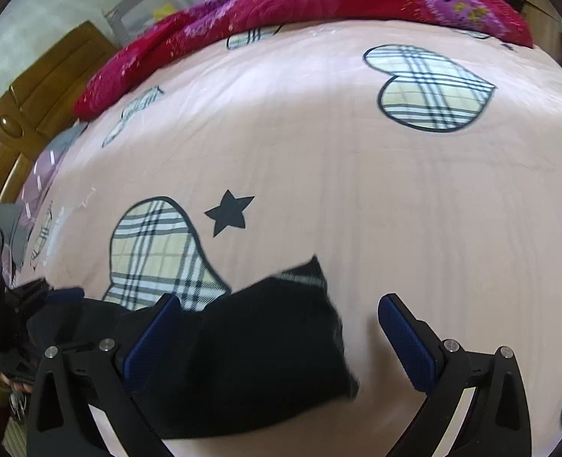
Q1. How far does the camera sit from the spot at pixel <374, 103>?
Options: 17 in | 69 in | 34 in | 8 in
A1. 8 in

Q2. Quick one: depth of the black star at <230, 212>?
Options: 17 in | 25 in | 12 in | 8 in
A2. 8 in

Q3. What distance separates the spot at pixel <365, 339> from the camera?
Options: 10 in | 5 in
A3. 5 in

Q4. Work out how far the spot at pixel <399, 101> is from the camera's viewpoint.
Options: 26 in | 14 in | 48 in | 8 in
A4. 8 in

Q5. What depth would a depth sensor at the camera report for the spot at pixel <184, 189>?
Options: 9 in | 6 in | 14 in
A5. 9 in

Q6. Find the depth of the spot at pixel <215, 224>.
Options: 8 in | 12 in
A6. 8 in

